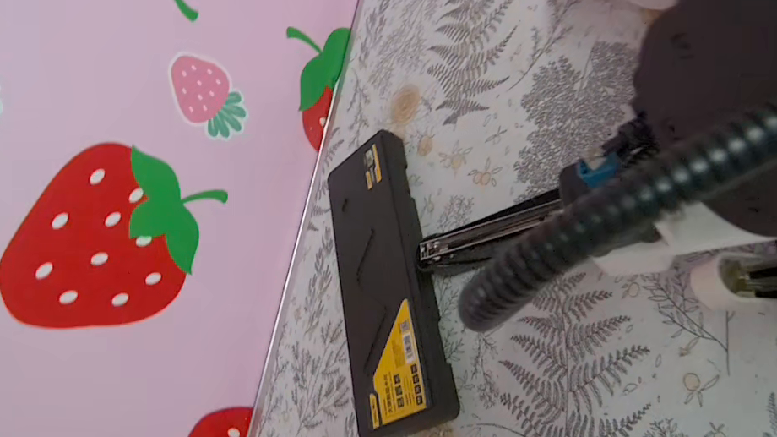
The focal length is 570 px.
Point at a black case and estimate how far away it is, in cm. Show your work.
Pixel: (388, 293)
Endpoints: (352, 155), (412, 433)
Size in the image = √((412 - 352)² + (433 - 155)²) = 284 px
Real size ≈ 24.5 cm
Distance = focal length · real size / size in the image = 570 · 24.5 / 284 = 49.2 cm
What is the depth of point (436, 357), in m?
0.43
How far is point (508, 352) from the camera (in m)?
0.40
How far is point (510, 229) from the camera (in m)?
0.40
